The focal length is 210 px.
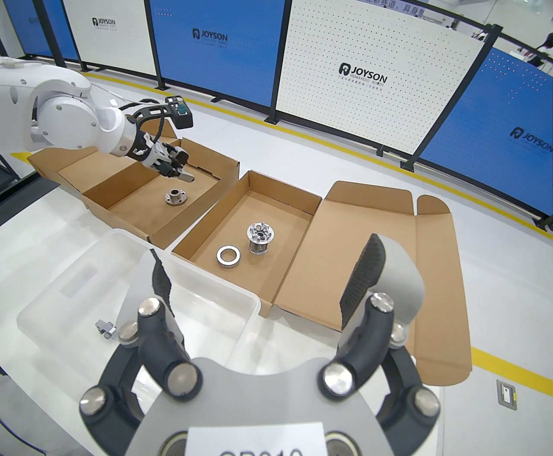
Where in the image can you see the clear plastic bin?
(208, 281)

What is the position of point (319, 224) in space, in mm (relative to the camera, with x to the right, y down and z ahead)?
(105, -14, 447)

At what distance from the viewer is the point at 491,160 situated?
4.452 feet

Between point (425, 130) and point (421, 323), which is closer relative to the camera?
point (421, 323)

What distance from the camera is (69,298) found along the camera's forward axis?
350 millimetres

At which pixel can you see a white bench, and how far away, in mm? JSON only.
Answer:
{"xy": [52, 215], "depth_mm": 481}

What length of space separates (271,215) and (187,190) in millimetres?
238

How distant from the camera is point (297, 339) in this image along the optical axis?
38.0 cm

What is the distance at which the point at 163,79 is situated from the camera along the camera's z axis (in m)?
2.02

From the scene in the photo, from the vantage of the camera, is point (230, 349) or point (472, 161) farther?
point (472, 161)

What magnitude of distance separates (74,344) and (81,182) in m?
0.39

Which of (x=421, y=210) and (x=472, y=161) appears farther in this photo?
(x=472, y=161)

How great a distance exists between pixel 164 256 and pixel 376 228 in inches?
16.02

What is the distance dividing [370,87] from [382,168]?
0.59m

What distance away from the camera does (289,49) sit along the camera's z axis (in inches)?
56.72

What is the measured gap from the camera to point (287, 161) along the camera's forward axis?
1464 millimetres

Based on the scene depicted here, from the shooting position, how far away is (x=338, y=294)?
1.119 ft

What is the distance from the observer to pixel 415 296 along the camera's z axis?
7.9 cm

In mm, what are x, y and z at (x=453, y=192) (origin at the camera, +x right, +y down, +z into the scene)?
(1410, -314, 1513)
